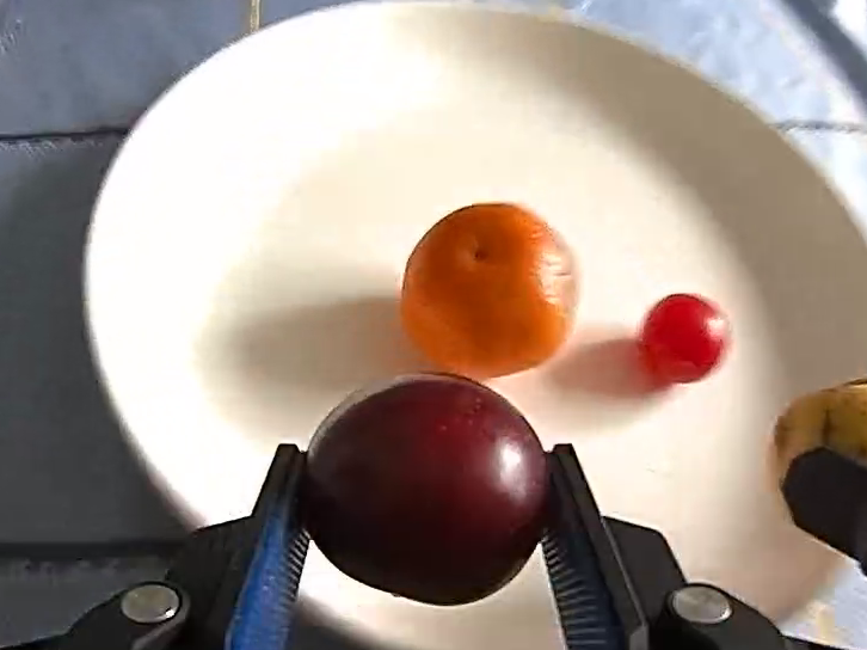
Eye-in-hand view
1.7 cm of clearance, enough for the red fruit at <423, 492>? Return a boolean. false
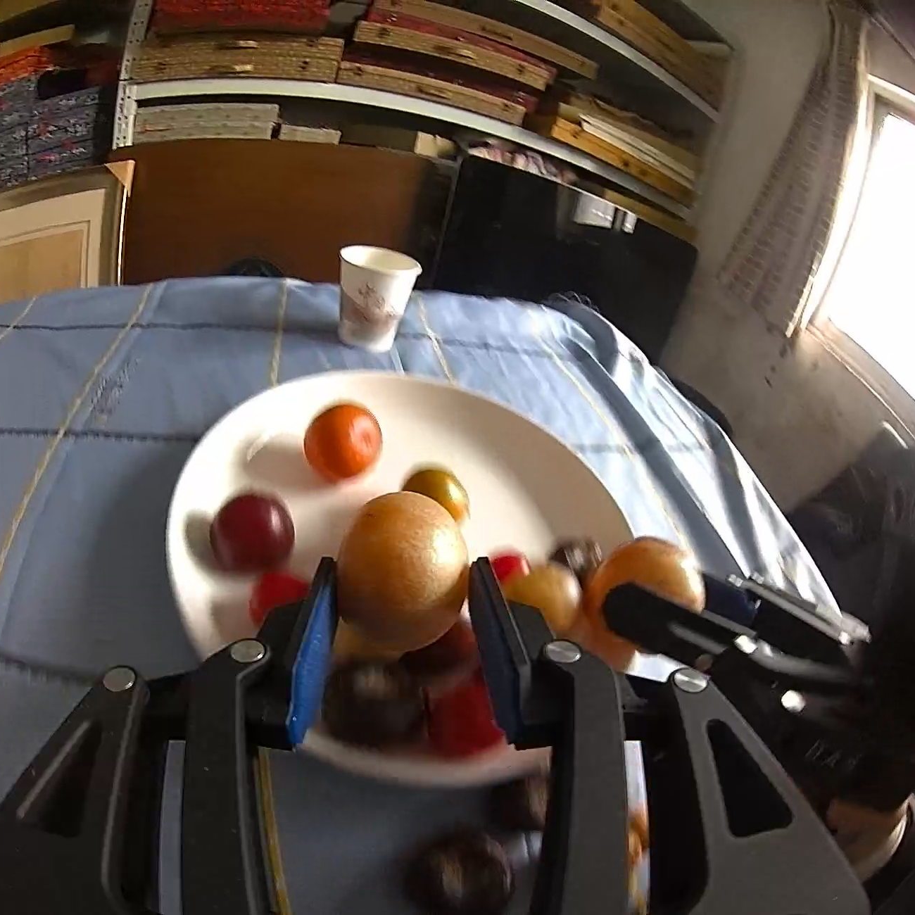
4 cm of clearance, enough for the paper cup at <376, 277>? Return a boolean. false
